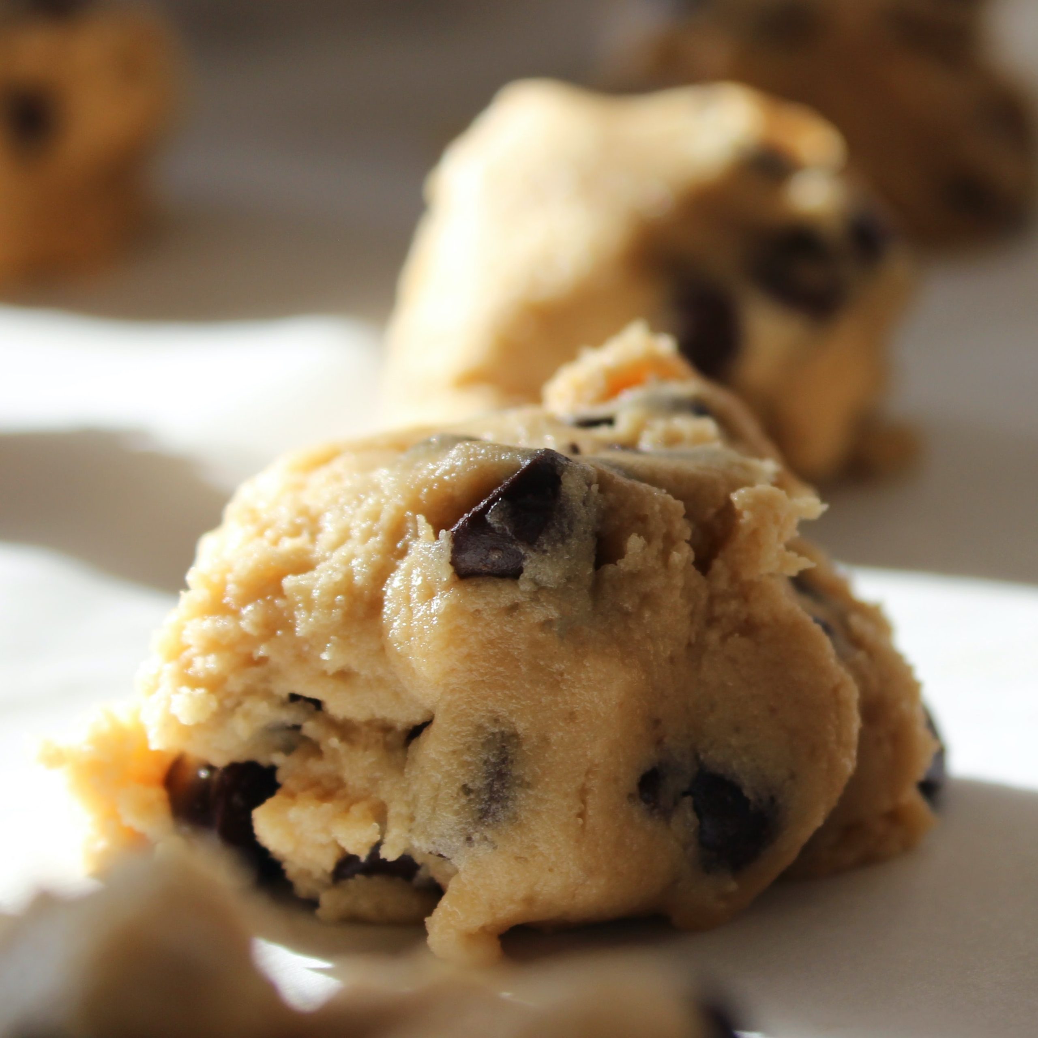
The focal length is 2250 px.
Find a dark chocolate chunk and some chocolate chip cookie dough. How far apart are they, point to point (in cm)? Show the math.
Dark chocolate chunk: pixel (509, 520), depth ≈ 12.5 cm
Chocolate chip cookie dough: pixel (524, 675), depth ≈ 12.5 cm
Gap across the image ≈ 0.9 cm
Depth gap = 12.5 − 12.5 = 0.0 cm
Distance = √(gap across the image² + depth gap²) = √(0.9² + 0.0²) = 0.9 cm
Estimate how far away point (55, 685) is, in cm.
16.4
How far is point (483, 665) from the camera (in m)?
0.12
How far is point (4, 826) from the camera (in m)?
0.14
